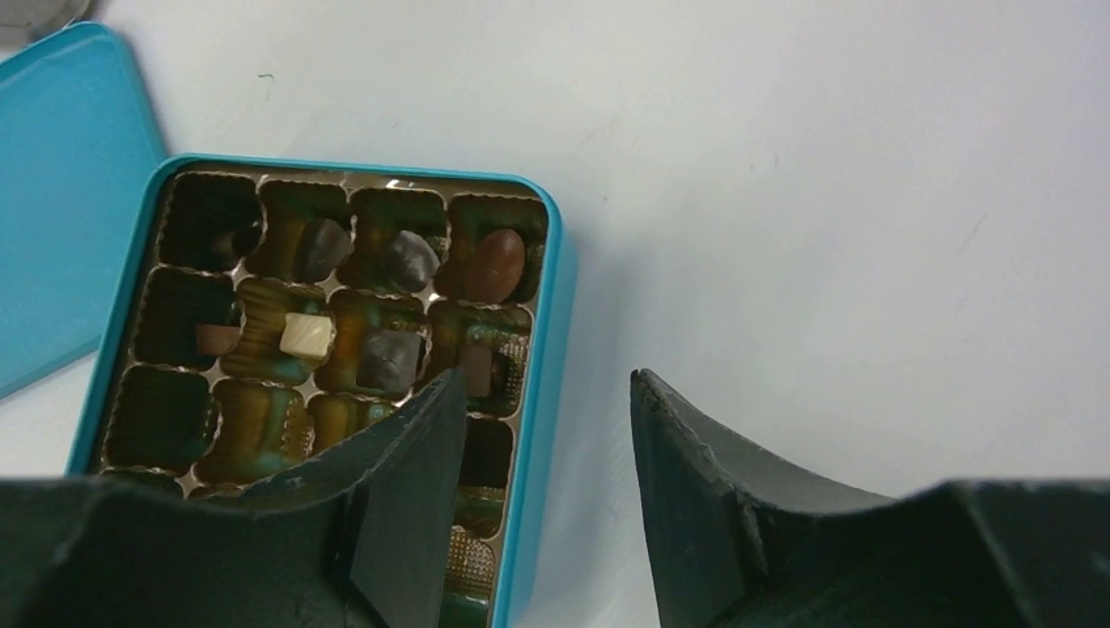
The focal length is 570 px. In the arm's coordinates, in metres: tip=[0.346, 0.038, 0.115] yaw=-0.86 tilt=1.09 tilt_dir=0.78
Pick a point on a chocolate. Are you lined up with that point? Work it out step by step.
Chocolate: at (495, 267)
Where the gripper would land, going straight down: (579, 400)
Offset right in the image ≈ -0.033 m
Offset up in the image ≈ 0.054 m
Image right, in the arm's axes = (cos(yaw), sin(yaw)) = (cos(-0.86), sin(-0.86)) = (0.652, -0.758)
Image up, in the arm's axes = (-sin(yaw), cos(yaw)) = (0.758, 0.652)
Move = offset right · image right + offset up · image up = -0.033 · (0.652, -0.758) + 0.054 · (0.758, 0.652) = (0.019, 0.060) m
Target = tip + move = (0.346, 0.038) + (0.019, 0.060) = (0.365, 0.098) m
Distance to move = √(0.019² + 0.060²) = 0.063 m
Lined up (within 0.02 m)? 0.063 ≥ 0.02, so no
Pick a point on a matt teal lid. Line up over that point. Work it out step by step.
Matt teal lid: at (83, 151)
Where the gripper would land, going straight down: (579, 400)
Offset right in the image ≈ -0.282 m
Offset up in the image ≈ 0.140 m
Image right, in the arm's axes = (cos(yaw), sin(yaw)) = (cos(-0.86), sin(-0.86)) = (0.652, -0.758)
Image up, in the arm's axes = (-sin(yaw), cos(yaw)) = (0.758, 0.652)
Move = offset right · image right + offset up · image up = -0.282 · (0.652, -0.758) + 0.140 · (0.758, 0.652) = (-0.078, 0.305) m
Target = tip + move = (0.346, 0.038) + (-0.078, 0.305) = (0.268, 0.343) m
Distance to move = √((-0.078)² + 0.305²) = 0.315 m
Lined up to begin with (within 0.02 m)? 0.315 ≥ 0.02, so no
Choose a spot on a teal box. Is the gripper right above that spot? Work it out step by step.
Teal box: at (144, 219)
Where the gripper would land, going straight down: (579, 400)
Offset right in the image ≈ -0.181 m
Offset up in the image ≈ 0.073 m
Image right, in the arm's axes = (cos(yaw), sin(yaw)) = (cos(-0.86), sin(-0.86)) = (0.652, -0.758)
Image up, in the arm's axes = (-sin(yaw), cos(yaw)) = (0.758, 0.652)
Move = offset right · image right + offset up · image up = -0.181 · (0.652, -0.758) + 0.073 · (0.758, 0.652) = (-0.063, 0.185) m
Target = tip + move = (0.346, 0.038) + (-0.063, 0.185) = (0.283, 0.223) m
Distance to move = √((-0.063)² + 0.185²) = 0.195 m
Lined up (within 0.02 m)? 0.195 ≥ 0.02, so no
